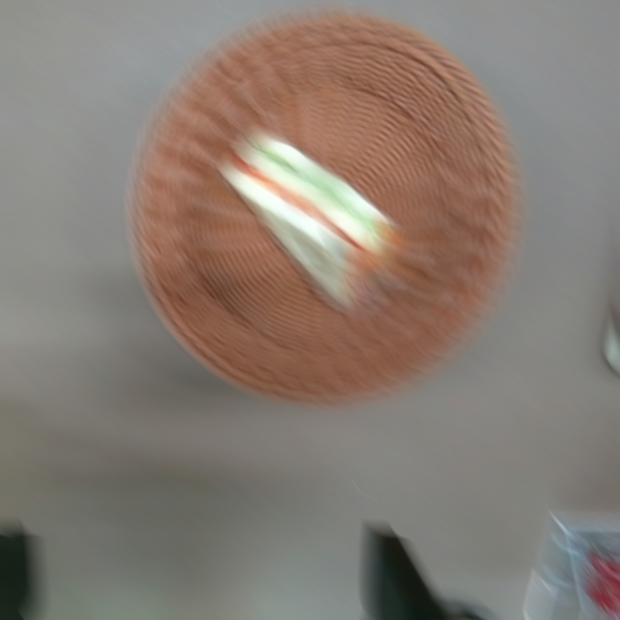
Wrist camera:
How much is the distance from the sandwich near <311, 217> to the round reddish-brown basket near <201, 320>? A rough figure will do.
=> Roughly 14 centimetres.
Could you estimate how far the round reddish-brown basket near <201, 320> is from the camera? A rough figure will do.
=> It's roughly 48 centimetres from the lens.
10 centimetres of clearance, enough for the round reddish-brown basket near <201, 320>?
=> nope
